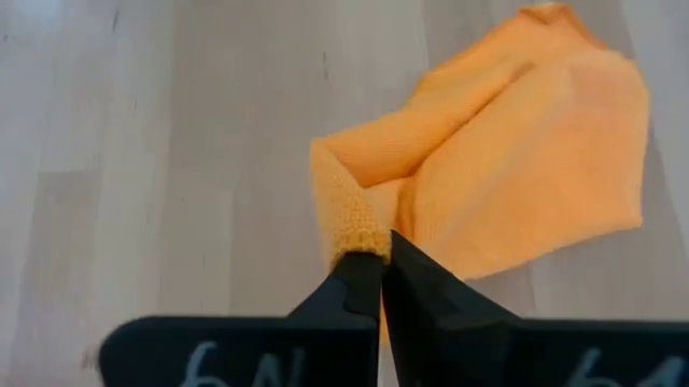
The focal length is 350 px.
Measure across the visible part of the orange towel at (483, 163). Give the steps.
Actual size ≈ 14.1 cm
Edges: (449, 61), (517, 265)
Size in pixels = √((517 - 449)² + (265 - 61)²) = 215 px
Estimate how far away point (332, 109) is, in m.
0.244
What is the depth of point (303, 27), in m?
0.260
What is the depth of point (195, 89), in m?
0.254
